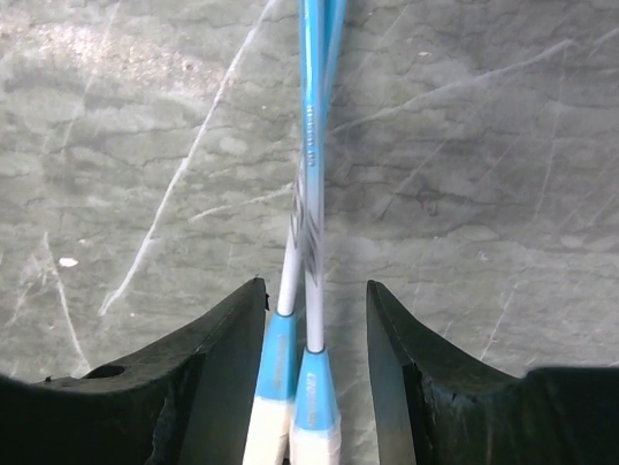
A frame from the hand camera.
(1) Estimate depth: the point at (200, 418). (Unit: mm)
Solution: 82 mm
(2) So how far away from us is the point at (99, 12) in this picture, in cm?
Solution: 14.6 cm
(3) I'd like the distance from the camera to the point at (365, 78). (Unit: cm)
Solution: 15.2 cm
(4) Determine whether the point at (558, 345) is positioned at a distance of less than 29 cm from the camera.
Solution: yep
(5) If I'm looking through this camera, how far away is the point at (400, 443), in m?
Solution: 0.076 m
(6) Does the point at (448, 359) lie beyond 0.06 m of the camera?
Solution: yep
